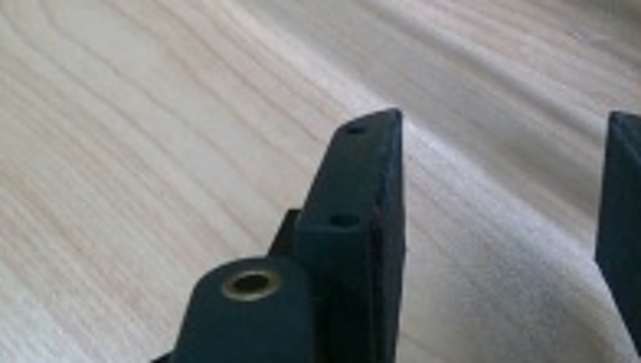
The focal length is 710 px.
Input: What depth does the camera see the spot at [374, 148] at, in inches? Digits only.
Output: 3
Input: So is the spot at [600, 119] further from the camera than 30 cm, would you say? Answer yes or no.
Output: No.
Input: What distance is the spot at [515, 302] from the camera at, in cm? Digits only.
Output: 12
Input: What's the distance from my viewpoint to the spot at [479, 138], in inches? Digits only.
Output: 5
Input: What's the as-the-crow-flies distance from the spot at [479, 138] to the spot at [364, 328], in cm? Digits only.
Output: 7
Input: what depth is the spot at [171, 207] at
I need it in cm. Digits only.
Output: 14
